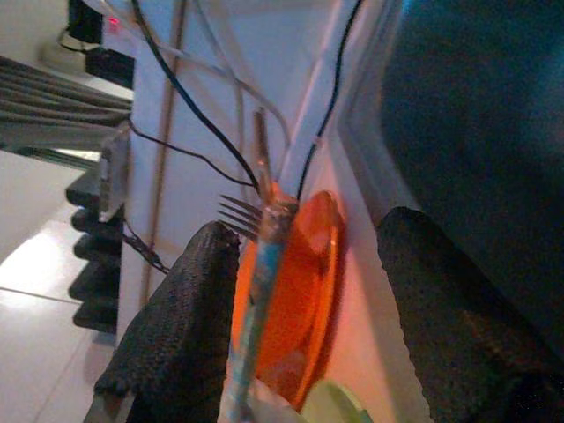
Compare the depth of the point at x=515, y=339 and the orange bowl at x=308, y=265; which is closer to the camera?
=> The point at x=515, y=339.
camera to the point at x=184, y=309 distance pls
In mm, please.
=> 66 millimetres.
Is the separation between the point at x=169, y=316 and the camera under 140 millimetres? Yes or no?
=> Yes.
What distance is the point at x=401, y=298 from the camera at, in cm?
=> 8.6 centimetres.
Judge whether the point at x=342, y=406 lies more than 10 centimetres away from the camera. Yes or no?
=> Yes.
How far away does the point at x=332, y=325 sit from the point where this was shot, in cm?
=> 25.9 centimetres.
